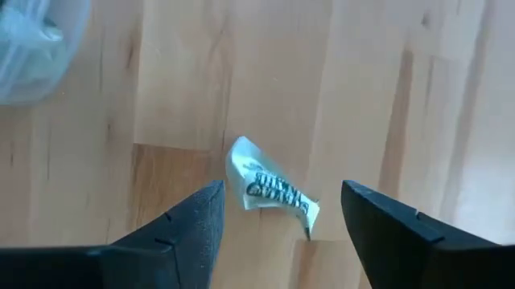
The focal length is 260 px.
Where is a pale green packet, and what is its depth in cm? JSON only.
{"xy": [263, 189], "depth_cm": 12.5}
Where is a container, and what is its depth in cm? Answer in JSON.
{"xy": [67, 12], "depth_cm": 11.4}
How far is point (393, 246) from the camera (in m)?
0.071
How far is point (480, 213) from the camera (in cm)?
16.3
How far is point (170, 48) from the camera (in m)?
0.124
